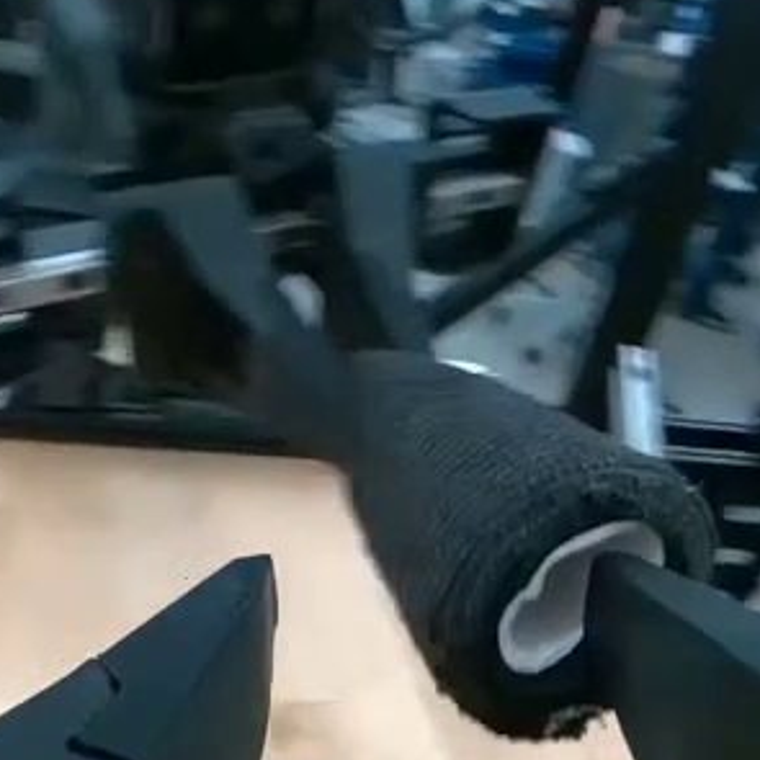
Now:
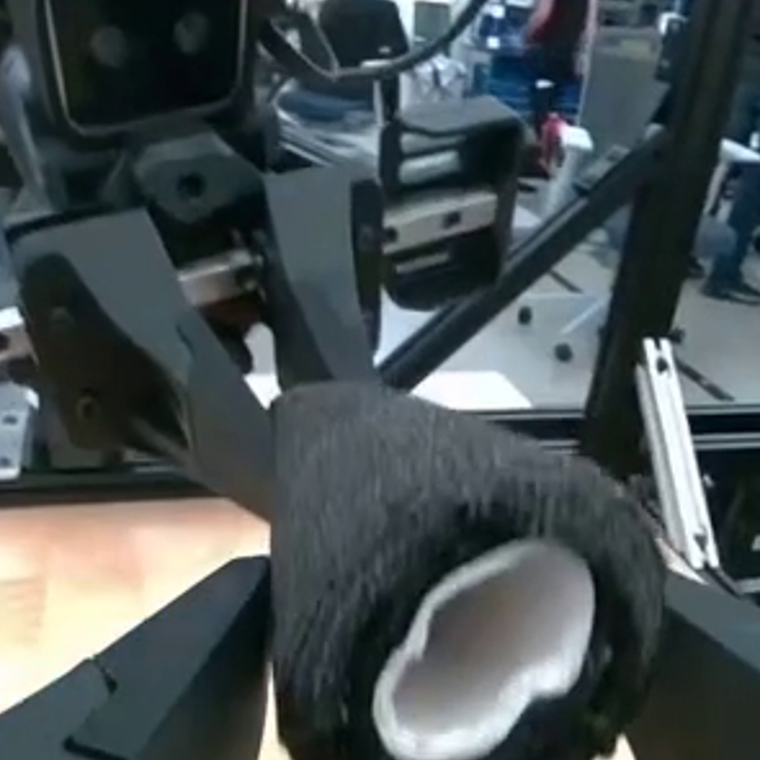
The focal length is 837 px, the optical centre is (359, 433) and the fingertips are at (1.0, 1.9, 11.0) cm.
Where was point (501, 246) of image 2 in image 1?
[514, 230]
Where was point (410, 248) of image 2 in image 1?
[436, 216]
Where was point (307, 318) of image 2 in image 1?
[369, 287]
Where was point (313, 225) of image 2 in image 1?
[375, 198]
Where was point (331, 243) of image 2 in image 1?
[390, 216]
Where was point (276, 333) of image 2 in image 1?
[327, 295]
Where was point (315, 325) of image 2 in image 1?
[377, 295]
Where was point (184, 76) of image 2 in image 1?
[248, 43]
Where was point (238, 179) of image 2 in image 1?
[311, 148]
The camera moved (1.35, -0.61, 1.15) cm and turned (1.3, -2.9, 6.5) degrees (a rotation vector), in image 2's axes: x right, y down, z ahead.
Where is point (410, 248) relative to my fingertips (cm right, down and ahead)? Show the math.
Same point in image 1: (436, 216)
Lens distortion: small
Without the rotation = (436, 216) rotated by (-1.3, 2.9, -6.5) degrees = (454, 225)
Disparity in x = 454 - 410 = 44 px
Pixels from centre = 454 - 359 = 95 px
Depth = (focal length × move right - pixels from centre × move ahead) / disparity = (837 × 1.35 - 95 × 1.15) / 44 = (1129.95 - 109.25) / 44 = 1020.7 / 44 = 23.2 cm
Right of the camera = (x - centre x) × depth / focal length = (410 - 359) × 23.2 / 837 = 1.4 cm
Down from the camera = (y - centre y) × depth / focal length = (248 - 433) × 23.2 / 837 = -5.1 cm
From the fingertips = (right, down, depth) - fingertips = (1.4, -5.1, 23.2) - (1.0, 1.9, 11.0) = (0.4, -7.0, 12.2) cm
Would closing now pinch that exact spot? no
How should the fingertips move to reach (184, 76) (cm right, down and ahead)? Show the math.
Same point in image 1: (248, 43)
Lens distortion: small
Without the rotation = (248, 43) rotated by (-1.3, 2.9, -6.5) degrees = (250, 81)
Disparity in x = 250 - 184 = 66 px
Pixels from centre = 250 - 359 = -109 px
Depth = (focal length × move right - pixels from centre × move ahead) / disparity = (837 × 1.35 - (-109) × 1.15) / 66 = (1129.95 - (-125.35)) / 66 = 1255.3 / 66 = 19.0 cm
Right of the camera = (x - centre x) × depth / focal length = (184 - 359) × 19.0 / 837 = -4.0 cm
Down from the camera = (y - centre y) × depth / focal length = (76 - 433) × 19.0 / 837 = -8.1 cm
From the fingertips = (right, down, depth) - fingertips = (-4.0, -8.1, 19.0) - (1.0, 1.9, 11.0) = (-5.0, -10.0, 8.0) cm
Would closing now pinch that exact spot? no
